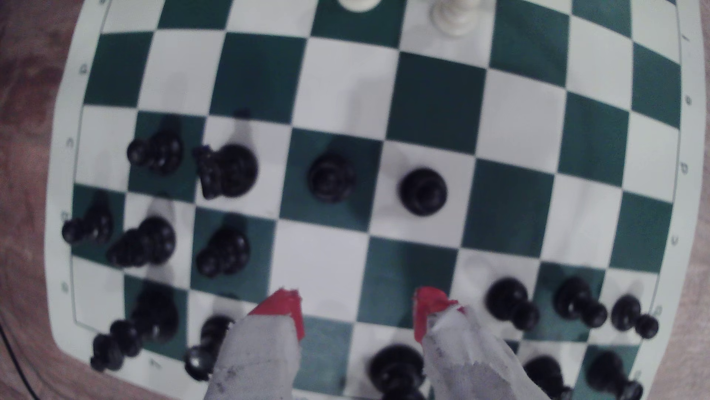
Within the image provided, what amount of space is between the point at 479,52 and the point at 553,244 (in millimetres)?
87

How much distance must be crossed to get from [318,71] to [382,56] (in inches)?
1.03

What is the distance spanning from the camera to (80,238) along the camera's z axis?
0.514ft

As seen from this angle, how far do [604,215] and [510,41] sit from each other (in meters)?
0.087

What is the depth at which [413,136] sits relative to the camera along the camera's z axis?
177 millimetres

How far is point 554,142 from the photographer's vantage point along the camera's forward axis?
0.178 m

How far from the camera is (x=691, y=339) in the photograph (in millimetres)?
188

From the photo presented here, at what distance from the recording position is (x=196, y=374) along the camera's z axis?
0.152 m

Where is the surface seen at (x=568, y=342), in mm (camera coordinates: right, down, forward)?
(91, 62, 187)

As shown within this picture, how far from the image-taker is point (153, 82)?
17.3 centimetres

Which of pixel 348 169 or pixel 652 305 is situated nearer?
pixel 348 169

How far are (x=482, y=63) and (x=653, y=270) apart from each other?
131 mm

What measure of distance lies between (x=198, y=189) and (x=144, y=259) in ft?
0.128

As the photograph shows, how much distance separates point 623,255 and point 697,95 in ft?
0.334

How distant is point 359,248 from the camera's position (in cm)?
18.2

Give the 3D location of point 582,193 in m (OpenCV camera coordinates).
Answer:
(0.091, -0.007, 0.180)

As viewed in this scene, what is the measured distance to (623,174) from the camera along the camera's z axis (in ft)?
0.588

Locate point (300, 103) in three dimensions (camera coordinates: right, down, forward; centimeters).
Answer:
(-2.9, -4.2, 17.5)

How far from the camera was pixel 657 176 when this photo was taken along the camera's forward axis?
179 mm
